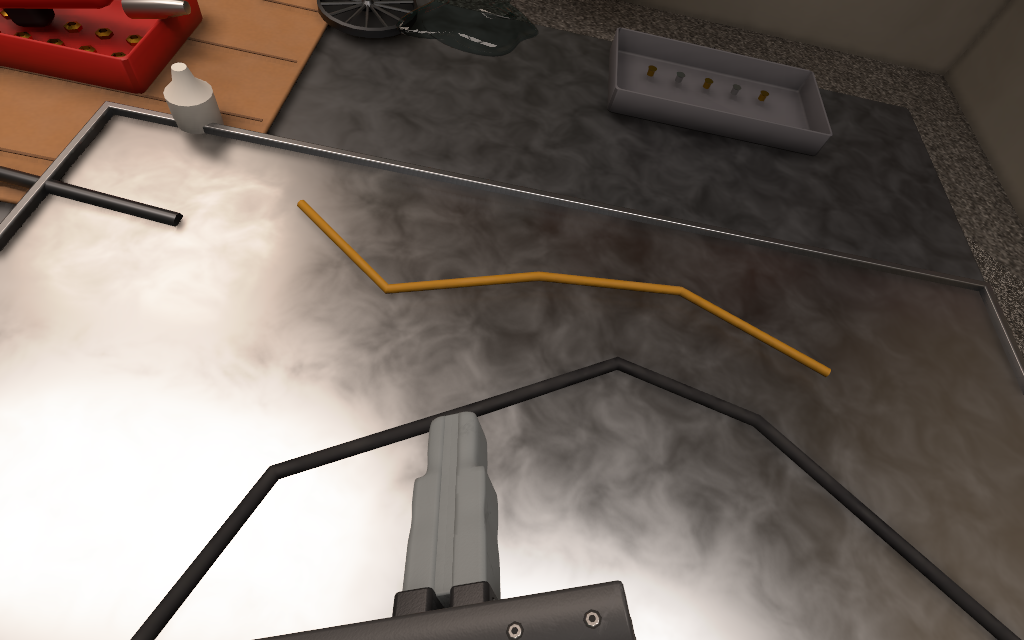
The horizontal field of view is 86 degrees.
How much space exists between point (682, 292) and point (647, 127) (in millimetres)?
350

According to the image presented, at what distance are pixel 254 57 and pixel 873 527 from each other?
1.00 meters

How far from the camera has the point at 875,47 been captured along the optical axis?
2588mm

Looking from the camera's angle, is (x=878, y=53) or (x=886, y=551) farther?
(x=878, y=53)

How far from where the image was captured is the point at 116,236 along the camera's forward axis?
2.000 feet

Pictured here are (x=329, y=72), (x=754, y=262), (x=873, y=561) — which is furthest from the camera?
(x=329, y=72)

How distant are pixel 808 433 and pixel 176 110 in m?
0.84

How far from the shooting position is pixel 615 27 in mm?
2421

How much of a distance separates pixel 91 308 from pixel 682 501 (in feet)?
2.06

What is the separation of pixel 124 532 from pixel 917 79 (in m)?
3.36

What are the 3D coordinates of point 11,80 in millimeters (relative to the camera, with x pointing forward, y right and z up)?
(719, -653, 313)

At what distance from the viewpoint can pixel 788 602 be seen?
1.685 ft

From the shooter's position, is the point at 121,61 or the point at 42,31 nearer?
the point at 121,61

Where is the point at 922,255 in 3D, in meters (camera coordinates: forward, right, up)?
(0.835, 0.622, 0.098)

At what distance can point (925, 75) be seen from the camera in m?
2.63

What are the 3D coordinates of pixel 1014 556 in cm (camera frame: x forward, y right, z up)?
(57.4, 52.4, -24.7)

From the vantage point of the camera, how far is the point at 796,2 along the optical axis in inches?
97.18

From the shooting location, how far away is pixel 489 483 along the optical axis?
0.21 meters

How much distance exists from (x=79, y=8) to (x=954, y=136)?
300.8 centimetres

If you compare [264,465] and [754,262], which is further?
[754,262]

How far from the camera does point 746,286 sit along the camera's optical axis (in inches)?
28.25

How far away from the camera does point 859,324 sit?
713mm

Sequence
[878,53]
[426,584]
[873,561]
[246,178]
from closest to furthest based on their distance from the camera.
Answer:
[426,584], [873,561], [246,178], [878,53]
